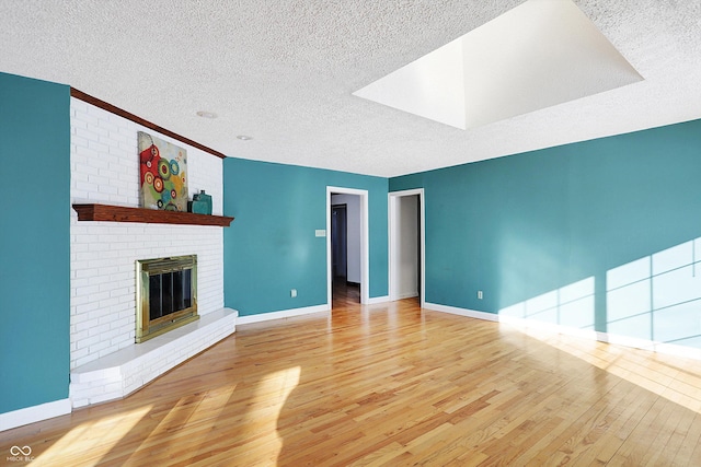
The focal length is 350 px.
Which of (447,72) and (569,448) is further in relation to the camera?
(447,72)

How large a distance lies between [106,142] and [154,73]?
1.01m

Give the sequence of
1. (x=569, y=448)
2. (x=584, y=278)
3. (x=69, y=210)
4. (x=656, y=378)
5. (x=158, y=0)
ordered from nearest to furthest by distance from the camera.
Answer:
(x=158, y=0) < (x=569, y=448) < (x=69, y=210) < (x=656, y=378) < (x=584, y=278)

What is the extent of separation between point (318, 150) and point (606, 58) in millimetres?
3145

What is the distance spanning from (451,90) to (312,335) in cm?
335

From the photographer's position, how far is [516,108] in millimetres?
3367

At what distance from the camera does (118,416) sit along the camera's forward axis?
8.32 ft

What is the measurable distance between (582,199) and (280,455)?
4.46 metres

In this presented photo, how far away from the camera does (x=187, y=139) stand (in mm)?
4191

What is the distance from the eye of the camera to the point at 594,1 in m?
1.73

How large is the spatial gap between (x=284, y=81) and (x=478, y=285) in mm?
4326

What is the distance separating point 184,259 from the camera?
162 inches

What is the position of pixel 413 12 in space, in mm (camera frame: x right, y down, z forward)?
(325, -1140, 1808)

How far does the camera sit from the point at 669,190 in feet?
12.4

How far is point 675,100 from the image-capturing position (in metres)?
3.05

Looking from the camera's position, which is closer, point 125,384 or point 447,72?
point 125,384

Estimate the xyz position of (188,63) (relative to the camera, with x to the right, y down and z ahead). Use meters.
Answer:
(-1.09, -1.14, 2.36)

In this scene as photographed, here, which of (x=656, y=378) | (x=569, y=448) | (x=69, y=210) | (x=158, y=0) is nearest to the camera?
(x=158, y=0)

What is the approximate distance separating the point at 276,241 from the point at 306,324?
136 cm

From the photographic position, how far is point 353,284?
885 cm

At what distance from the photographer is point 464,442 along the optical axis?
220 centimetres

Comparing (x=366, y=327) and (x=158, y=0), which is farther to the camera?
(x=366, y=327)

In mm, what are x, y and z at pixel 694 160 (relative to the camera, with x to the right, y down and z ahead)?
(3554, -757, 3619)
